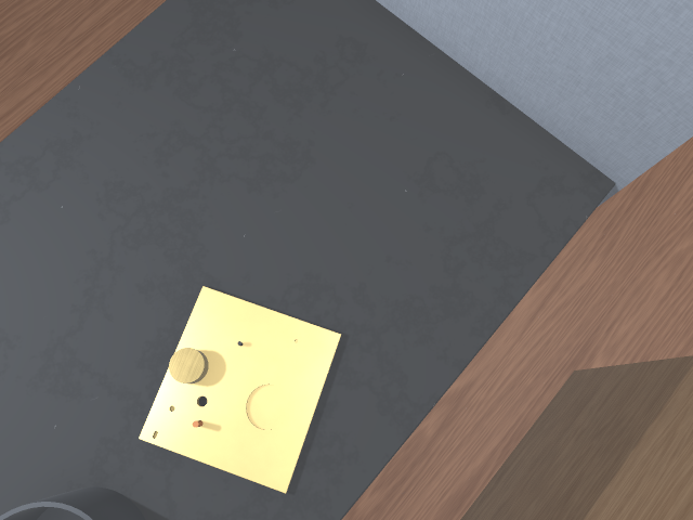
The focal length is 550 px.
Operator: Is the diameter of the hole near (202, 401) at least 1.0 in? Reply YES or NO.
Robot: NO
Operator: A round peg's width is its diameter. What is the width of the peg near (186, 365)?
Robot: ~1.6 in
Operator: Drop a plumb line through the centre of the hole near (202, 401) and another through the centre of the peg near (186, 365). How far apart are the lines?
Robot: ~1.7 in
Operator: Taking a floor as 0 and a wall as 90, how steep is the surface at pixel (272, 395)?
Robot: ~0 deg
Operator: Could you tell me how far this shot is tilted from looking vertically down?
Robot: ~15 deg
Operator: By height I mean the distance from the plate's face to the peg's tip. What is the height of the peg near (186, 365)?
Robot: ~0.8 in
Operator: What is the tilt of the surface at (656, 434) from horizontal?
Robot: ~90 deg
